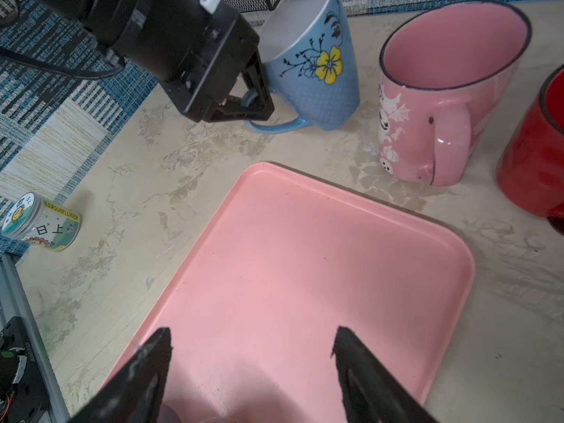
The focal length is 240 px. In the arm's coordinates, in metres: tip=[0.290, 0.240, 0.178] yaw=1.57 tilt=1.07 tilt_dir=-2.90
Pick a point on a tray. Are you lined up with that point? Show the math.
Tray: pixel (284, 238)
Where the gripper would land if lowered straight down: (319, 356)
Gap right in the image ≈ -0.022 m
Gap up in the image ≈ 0.115 m
Image right, in the arm's axes = (cos(yaw), sin(yaw)) = (cos(1.57), sin(1.57)) = (0.001, 1.000)
Image up, in the arm's axes = (-sin(yaw), cos(yaw)) = (-1.000, 0.001)
Move = gap right × image right + gap up × image up = -0.022 × (0.001, 1.000) + 0.115 × (-1.000, 0.001) = (-0.115, -0.022) m
Goal = tip + move = (0.290, 0.240) + (-0.115, -0.022) = (0.175, 0.218) m
Length of the move = √((-0.115)² + (-0.022)²) = 0.117 m
Lined up (within 0.02 m)? 0.117 ≥ 0.02, so no
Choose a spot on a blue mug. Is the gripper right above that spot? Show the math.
Blue mug: pixel (320, 84)
Where the gripper would land if lowered straight down: (319, 356)
Gap right in the image ≈ 0.051 m
Gap up in the image ≈ 0.189 m
Image right, in the arm's axes = (cos(yaw), sin(yaw)) = (cos(1.57), sin(1.57)) = (0.001, 1.000)
Image up, in the arm's axes = (-sin(yaw), cos(yaw)) = (-1.000, 0.001)
Move = gap right × image right + gap up × image up = 0.051 × (0.001, 1.000) + 0.189 × (-1.000, 0.001) = (-0.189, 0.051) m
Goal = tip + move = (0.290, 0.240) + (-0.189, 0.051) = (0.101, 0.291) m
Length of the move = √((-0.189)² + 0.051²) = 0.196 m
Lined up (within 0.02 m)? 0.196 ≥ 0.02, so no
